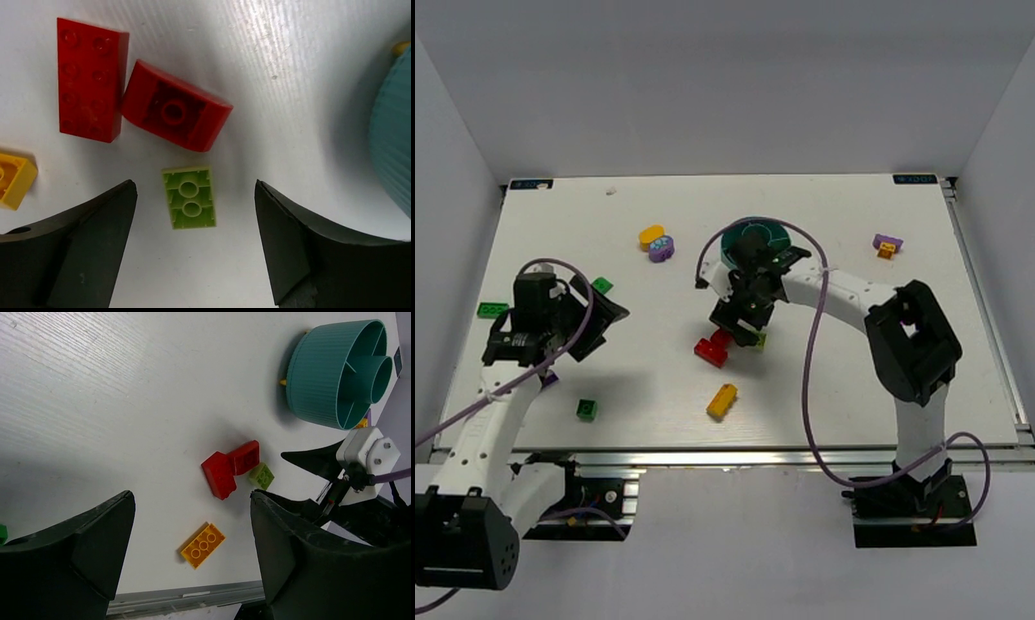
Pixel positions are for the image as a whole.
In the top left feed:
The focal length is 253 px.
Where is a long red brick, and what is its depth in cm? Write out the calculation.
Pixel: (90, 78)
Edges: (82, 137), (93, 26)
Size in the image = √((93 − 82)² + (137 − 26)²) = 112 px
True size ≈ 6.3 cm
Depth = focal length × true size ÷ size in the image = 253 × 6.3 ÷ 112 = 14.2 cm
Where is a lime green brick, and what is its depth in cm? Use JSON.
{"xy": [188, 197], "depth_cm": 16.6}
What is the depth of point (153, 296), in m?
0.24
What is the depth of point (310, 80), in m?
0.15
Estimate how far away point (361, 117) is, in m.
0.16
